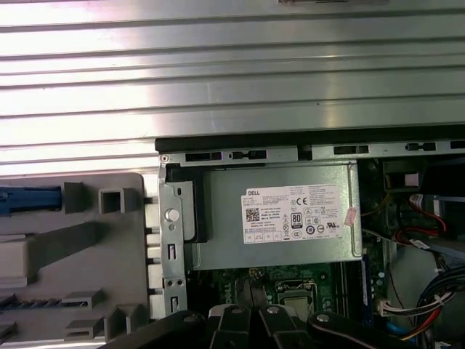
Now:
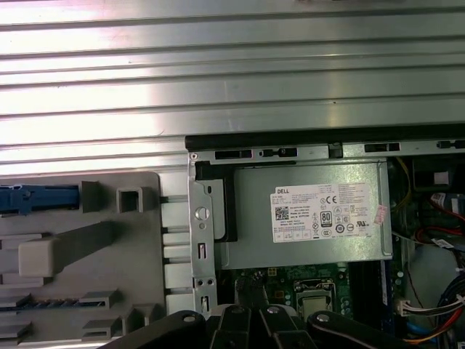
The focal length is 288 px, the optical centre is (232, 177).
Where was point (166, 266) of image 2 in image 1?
[149, 266]
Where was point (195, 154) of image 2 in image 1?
[165, 156]
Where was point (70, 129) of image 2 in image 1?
[55, 131]
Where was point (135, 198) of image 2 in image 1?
[119, 199]
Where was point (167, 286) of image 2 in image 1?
[150, 286]
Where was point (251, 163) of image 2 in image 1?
[221, 165]
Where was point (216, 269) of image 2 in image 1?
[187, 269]
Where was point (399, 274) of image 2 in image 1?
[380, 275]
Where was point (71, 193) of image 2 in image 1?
[53, 194]
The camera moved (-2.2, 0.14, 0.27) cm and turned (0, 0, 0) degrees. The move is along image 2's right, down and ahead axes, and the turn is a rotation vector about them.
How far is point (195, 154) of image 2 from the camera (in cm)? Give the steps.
Match in image 1: (165, 156)
Lens distortion: small
With the camera's turn undone = (165, 156) rotated by (0, 0, 0) degrees = (165, 156)
Shift in x = 165 − 195 = -30 px
Pixels from centre = 165 − 232 = -67 px
Depth = (focal length × move right − pixels from centre × move ahead) ÷ shift = (288 × (-2.2) − (-67) × 0.27) ÷ (-30) = (-633.6 − (-18.09)) ÷ (-30) = -615.51 ÷ (-30) = 20.5 cm
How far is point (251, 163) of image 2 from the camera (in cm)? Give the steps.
Match in image 1: (221, 165)
Lens distortion: small
With the camera's turn undone = (221, 165) rotated by (0, 0, 0) degrees = (221, 165)
Shift in x = 221 − 251 = -30 px
Pixels from centre = 221 − 232 = -11 px
Depth = (focal length × move right − pixels from centre × move ahead) ÷ shift = (288 × (-2.2) − (-11) × 0.27) ÷ (-30) = (-633.6 − (-2.97)) ÷ (-30) = -630.63 ÷ (-30) = 21.0 cm
